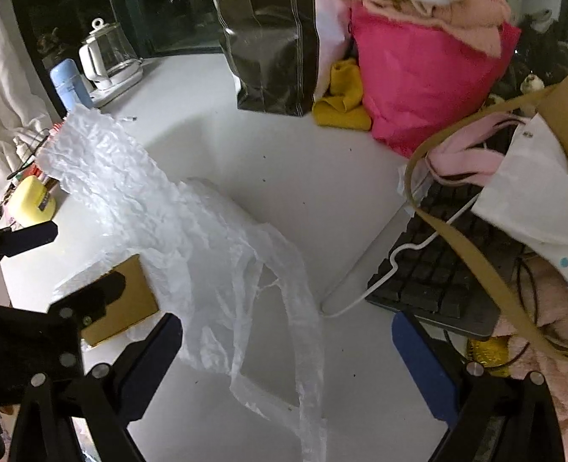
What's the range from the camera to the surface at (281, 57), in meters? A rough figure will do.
Roughly 0.33 meters.
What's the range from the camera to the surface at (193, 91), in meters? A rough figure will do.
Roughly 0.50 meters.
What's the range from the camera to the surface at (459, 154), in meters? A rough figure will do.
Roughly 0.21 meters.
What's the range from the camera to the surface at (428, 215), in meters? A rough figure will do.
Roughly 0.21 meters.
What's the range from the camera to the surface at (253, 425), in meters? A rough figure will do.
Roughly 0.17 meters.
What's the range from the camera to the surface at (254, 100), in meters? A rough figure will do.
Roughly 0.40 meters.
